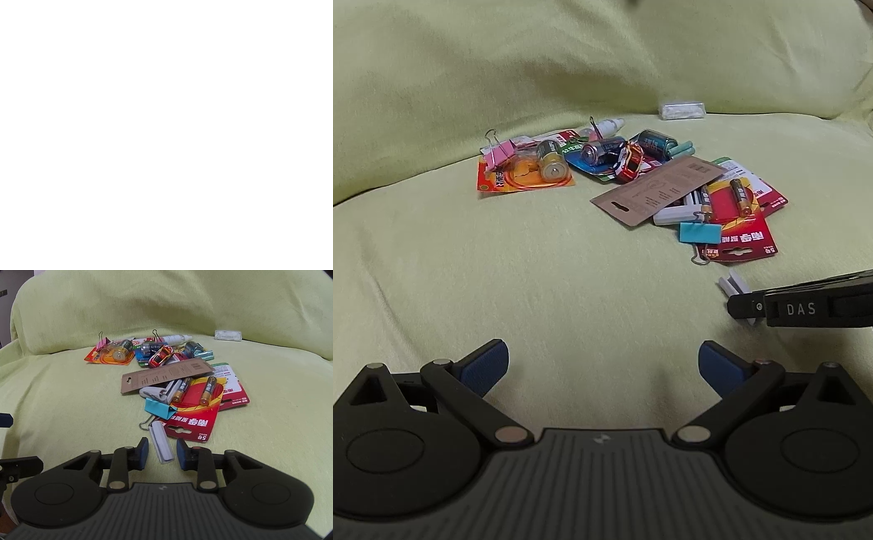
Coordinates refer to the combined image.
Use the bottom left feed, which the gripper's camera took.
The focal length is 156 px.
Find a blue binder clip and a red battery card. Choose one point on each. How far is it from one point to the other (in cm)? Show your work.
Blue binder clip: pixel (160, 409), depth ≈ 19.6 cm
Red battery card: pixel (193, 415), depth ≈ 19.4 cm
Offset in the image plane ≈ 4.3 cm
Depth offset = 19.6 - 19.4 = 0.2 cm
Distance = √(offset in the image plane² + depth offset²) = √(4.3² + 0.2²) = 4.3 cm
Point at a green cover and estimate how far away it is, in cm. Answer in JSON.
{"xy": [62, 405], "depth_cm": 21.9}
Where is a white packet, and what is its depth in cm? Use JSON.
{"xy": [227, 335], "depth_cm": 40.9}
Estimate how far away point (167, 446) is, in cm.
14.8
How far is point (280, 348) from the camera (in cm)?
38.2
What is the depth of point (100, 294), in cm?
38.8
